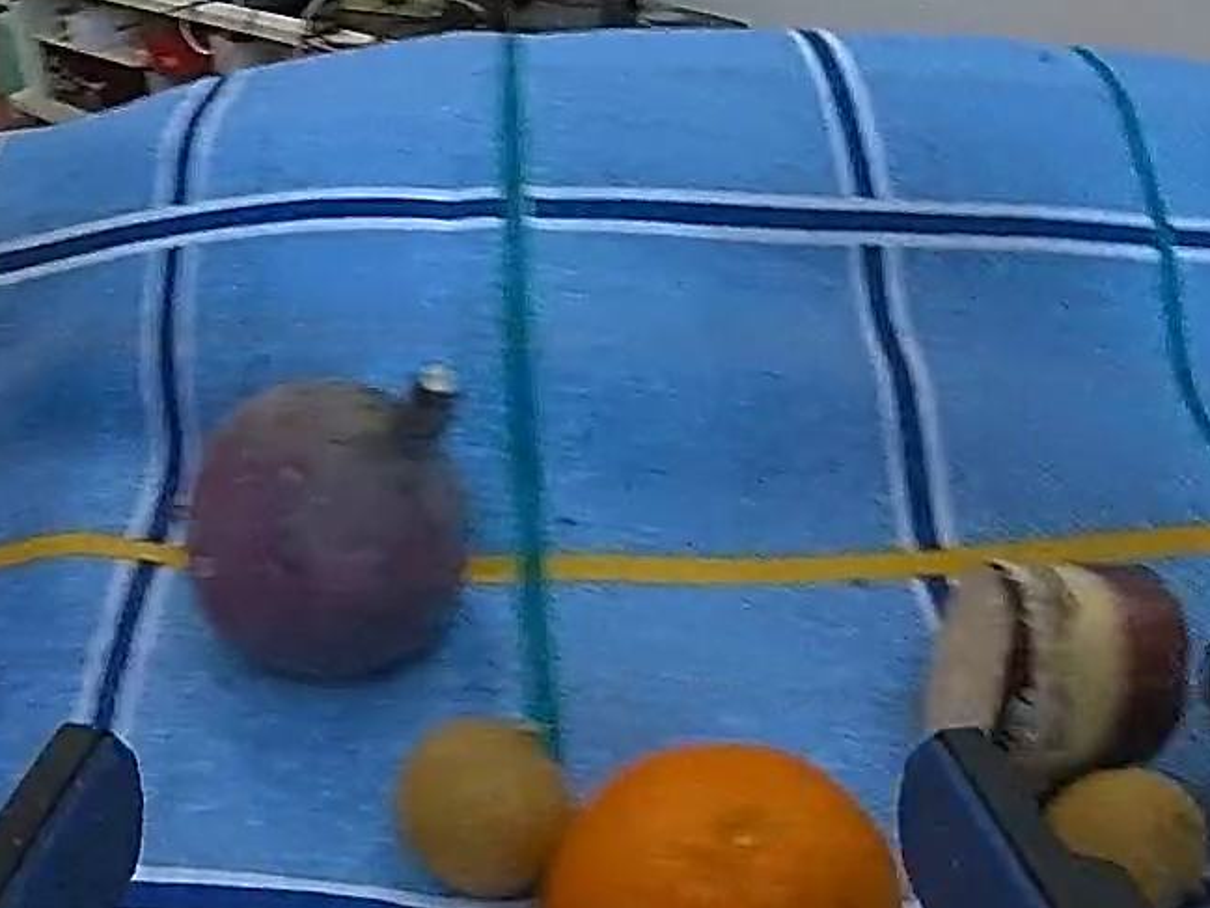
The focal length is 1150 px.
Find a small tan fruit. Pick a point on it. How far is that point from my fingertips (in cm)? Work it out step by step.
Where the fingertips would meet: at (510, 733), depth ≈ 13.1 cm
Small tan fruit: at (485, 800), depth ≈ 15.2 cm
Ahead = object depth − fingertip depth = 15.2 − 13.1 = 2.1 cm
Right of the fingertips ≈ -0.3 cm
Down from the fingertips ≈ 1.6 cm
Straight-line distance = √(ahead² + right² + down²) = √(2.1² + (-0.3)² + 1.6²) = 2.7 cm
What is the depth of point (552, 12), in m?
1.39
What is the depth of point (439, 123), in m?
0.26
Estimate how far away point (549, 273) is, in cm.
23.8
